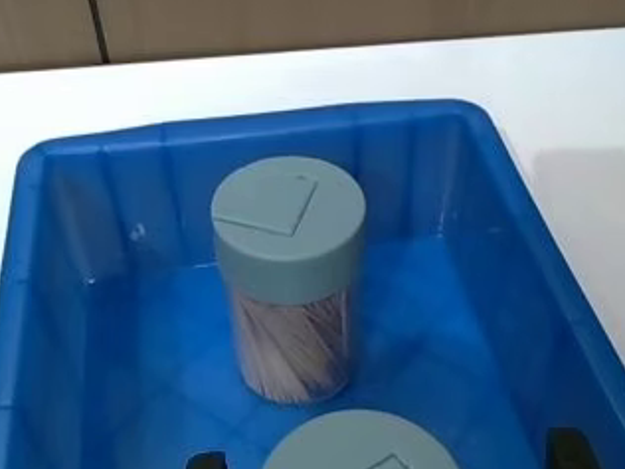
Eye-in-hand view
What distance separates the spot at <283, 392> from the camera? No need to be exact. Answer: Roughly 27 cm.
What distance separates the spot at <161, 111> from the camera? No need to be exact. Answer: Roughly 42 cm.
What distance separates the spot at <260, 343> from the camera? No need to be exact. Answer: Roughly 26 cm.
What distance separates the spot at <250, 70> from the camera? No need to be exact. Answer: Roughly 45 cm.
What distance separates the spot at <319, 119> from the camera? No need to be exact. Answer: Roughly 30 cm.
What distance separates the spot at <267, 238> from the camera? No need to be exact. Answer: Roughly 23 cm.
